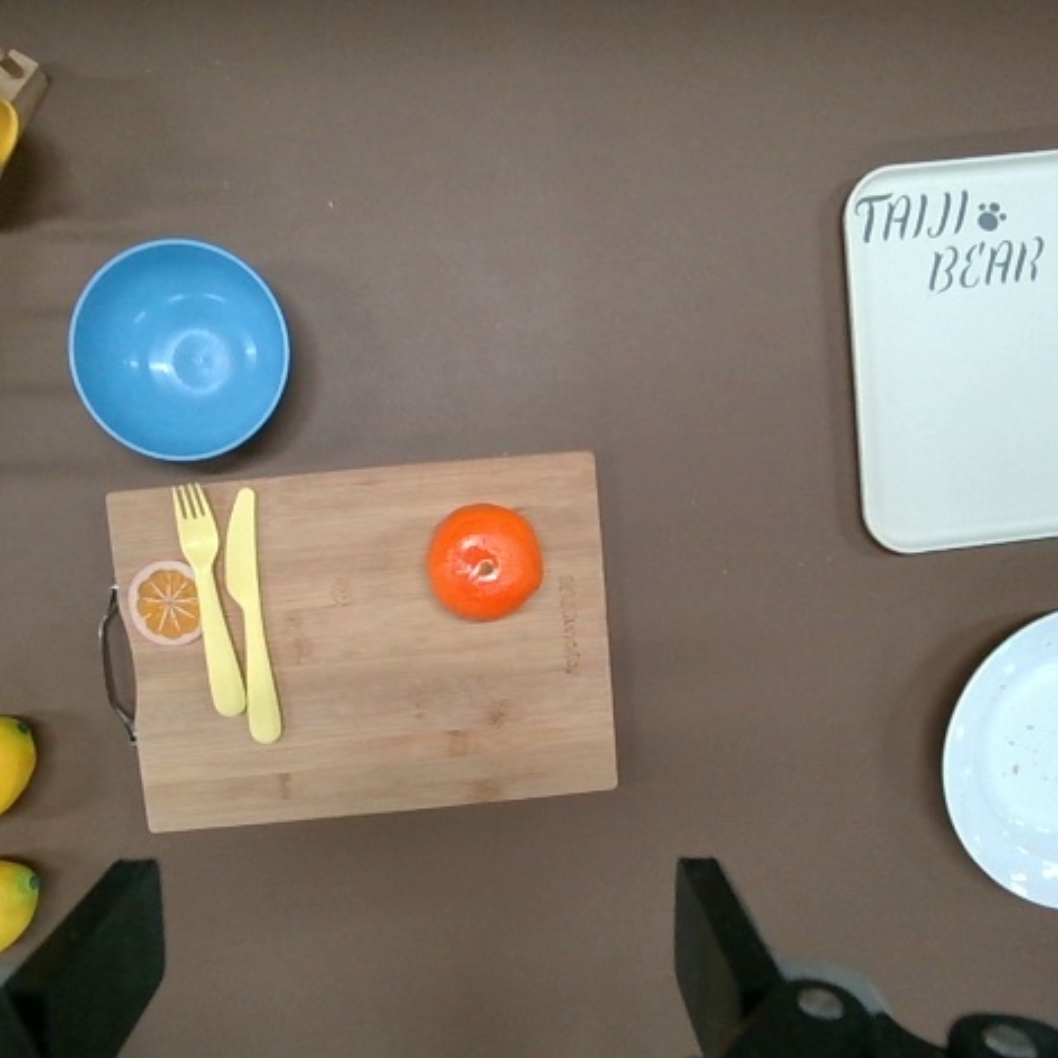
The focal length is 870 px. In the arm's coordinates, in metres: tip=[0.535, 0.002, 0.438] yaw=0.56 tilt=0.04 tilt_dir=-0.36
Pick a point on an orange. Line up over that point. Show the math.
Orange: pixel (481, 562)
Where the gripper would land: (444, 574)
Gap right in the image ≈ 0.023 m
Gap up in the image ≈ 0.008 m
Image right, in the arm's axes = (cos(yaw), sin(yaw)) = (cos(0.56), sin(0.56)) = (0.847, 0.531)
Image up, in the arm's axes = (-sin(yaw), cos(yaw)) = (-0.531, 0.847)
Move = gap right * image right + gap up * image up = 0.023 * (0.847, 0.531) + 0.008 * (-0.531, 0.847) = (0.015, 0.019) m
New position = tip + move = (0.535, 0.002) + (0.015, 0.019) = (0.550, 0.021) m
Length of the move = sqrt(0.015^2 + 0.019^2) = 0.024 m
Already lined up (within 0.02 m)? 0.024 >= 0.02, so no
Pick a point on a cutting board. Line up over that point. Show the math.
Cutting board: pixel (416, 706)
Where the gripper would land: (444, 574)
Gap right in the image ≈ -0.022 m
Gap up in the image ≈ -0.099 m
Image right, in the arm's axes = (cos(yaw), sin(yaw)) = (cos(0.56), sin(0.56)) = (0.847, 0.531)
Image up, in the arm's axes = (-sin(yaw), cos(yaw)) = (-0.531, 0.847)
Move = gap right * image right + gap up * image up = -0.022 * (0.847, 0.531) + (-0.099) * (-0.531, 0.847) = (0.034, -0.096) m
New position = tip + move = (0.535, 0.002) + (0.034, -0.096) = (0.569, -0.094) m
Length of the move = sqrt(0.034^2 + (-0.096)^2) = 0.102 m
Already lined up (within 0.02 m)? 0.102 >= 0.02, so no
